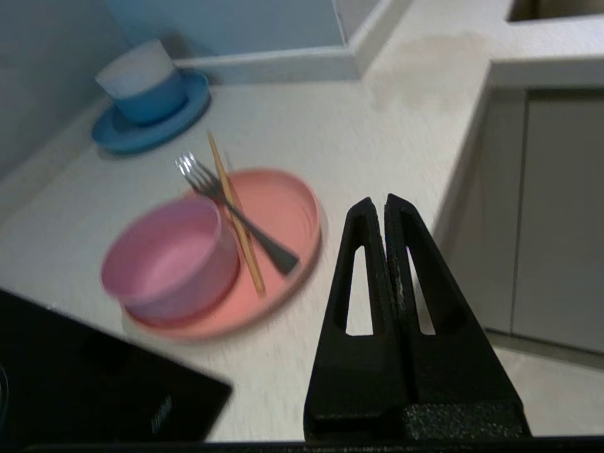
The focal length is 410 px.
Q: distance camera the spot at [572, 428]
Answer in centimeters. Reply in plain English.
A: The camera sees the spot at [572, 428] at a depth of 85.6 centimeters.
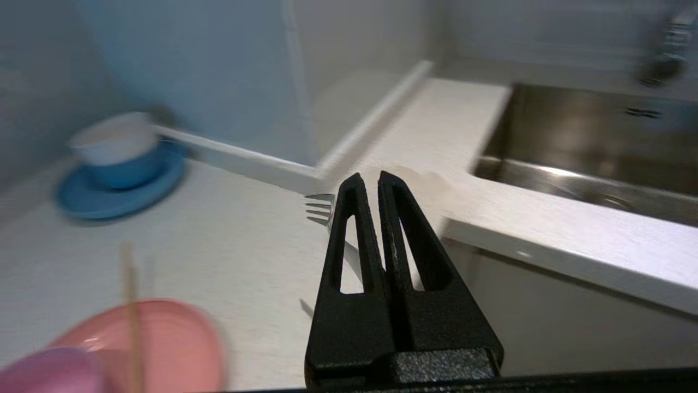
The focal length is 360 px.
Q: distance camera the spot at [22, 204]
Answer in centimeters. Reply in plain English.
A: The camera sees the spot at [22, 204] at a depth of 58.5 centimeters.
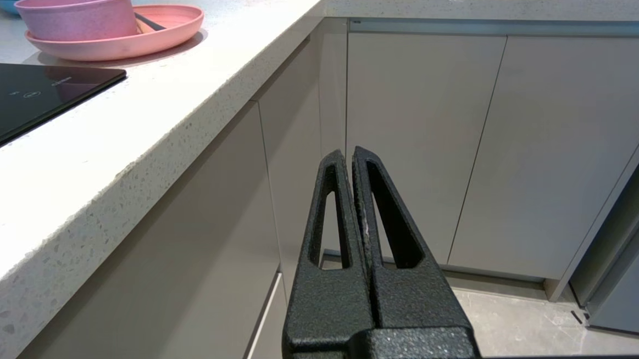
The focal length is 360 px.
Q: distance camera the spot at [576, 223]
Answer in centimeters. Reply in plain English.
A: The camera sees the spot at [576, 223] at a depth of 90.0 centimeters.
